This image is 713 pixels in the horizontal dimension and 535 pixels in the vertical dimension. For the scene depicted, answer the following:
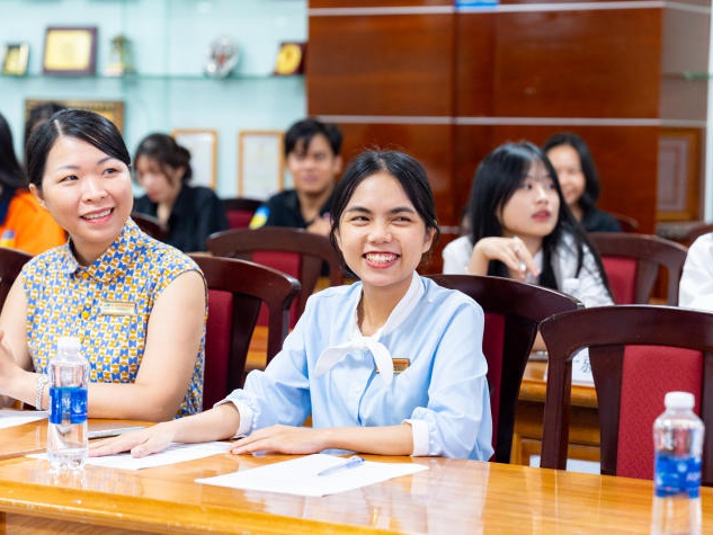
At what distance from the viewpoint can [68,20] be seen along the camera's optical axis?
413 inches

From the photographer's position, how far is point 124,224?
388cm

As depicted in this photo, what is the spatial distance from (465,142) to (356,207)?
5708 millimetres

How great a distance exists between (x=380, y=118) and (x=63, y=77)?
2179 millimetres

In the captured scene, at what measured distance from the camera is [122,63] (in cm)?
1020

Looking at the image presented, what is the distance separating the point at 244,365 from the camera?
4114mm

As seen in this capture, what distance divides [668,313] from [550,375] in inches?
10.2

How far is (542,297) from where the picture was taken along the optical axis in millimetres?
3718

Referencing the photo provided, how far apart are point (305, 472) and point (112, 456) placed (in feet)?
1.27

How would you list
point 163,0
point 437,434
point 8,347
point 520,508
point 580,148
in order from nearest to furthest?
point 520,508 → point 437,434 → point 8,347 → point 580,148 → point 163,0

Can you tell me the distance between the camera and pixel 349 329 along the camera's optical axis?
3496mm

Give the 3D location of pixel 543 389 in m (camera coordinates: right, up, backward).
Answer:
(0.43, -0.28, -4.07)

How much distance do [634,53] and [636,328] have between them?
5479 mm

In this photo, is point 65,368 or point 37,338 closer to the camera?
point 65,368

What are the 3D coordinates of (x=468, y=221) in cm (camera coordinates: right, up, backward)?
(36, 15, -573)

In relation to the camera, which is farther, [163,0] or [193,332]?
[163,0]

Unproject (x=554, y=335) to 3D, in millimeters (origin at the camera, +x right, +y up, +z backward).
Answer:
(363, -124, -3246)

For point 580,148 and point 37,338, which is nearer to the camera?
point 37,338

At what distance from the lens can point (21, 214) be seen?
578 cm

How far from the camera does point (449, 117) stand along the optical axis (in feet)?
29.7

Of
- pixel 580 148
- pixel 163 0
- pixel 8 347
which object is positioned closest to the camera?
pixel 8 347

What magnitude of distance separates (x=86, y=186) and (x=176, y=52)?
21.6ft

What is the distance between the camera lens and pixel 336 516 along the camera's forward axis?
2452mm
